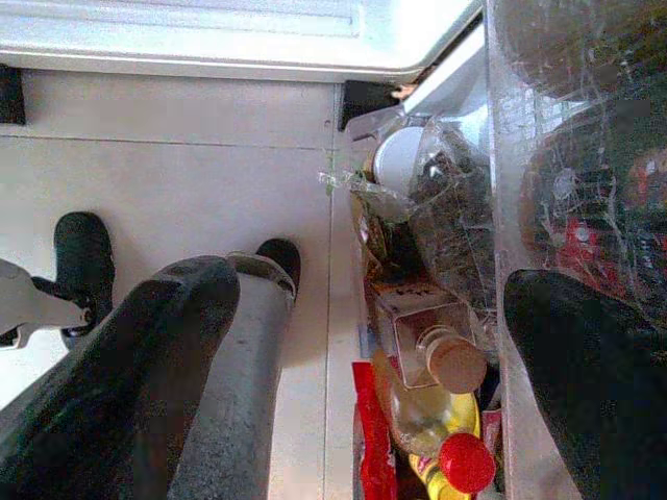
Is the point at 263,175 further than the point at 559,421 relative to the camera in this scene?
Yes

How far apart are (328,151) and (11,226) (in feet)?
1.517

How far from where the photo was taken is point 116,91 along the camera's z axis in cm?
58.8

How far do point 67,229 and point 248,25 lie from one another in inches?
14.69

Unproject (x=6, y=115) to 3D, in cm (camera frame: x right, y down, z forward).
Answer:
(-43.6, -17.5, 56.1)

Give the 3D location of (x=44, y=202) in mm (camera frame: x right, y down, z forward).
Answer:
(-410, -61, 595)

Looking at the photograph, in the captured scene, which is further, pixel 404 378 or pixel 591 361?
pixel 404 378

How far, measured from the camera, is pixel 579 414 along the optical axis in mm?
73

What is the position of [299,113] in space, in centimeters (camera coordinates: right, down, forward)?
(-5.0, -19.4, 61.6)

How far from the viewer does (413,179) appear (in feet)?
1.324

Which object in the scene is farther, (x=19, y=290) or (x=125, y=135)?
(x=125, y=135)

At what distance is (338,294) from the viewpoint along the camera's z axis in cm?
66.3

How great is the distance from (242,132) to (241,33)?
0.140 meters

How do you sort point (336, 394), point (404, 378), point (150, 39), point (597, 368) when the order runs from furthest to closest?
point (336, 394), point (150, 39), point (404, 378), point (597, 368)

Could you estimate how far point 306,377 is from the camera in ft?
2.217

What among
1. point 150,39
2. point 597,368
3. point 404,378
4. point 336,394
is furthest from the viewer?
point 336,394

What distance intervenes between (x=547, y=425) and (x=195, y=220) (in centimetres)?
59.1

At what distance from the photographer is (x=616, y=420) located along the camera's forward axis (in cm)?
6.4

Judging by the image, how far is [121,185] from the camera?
1.975ft

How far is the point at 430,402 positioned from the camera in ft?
1.117

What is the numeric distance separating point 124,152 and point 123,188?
0.050m

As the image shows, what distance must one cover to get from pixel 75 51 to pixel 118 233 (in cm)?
24.0

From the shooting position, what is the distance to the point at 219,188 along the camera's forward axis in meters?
0.616
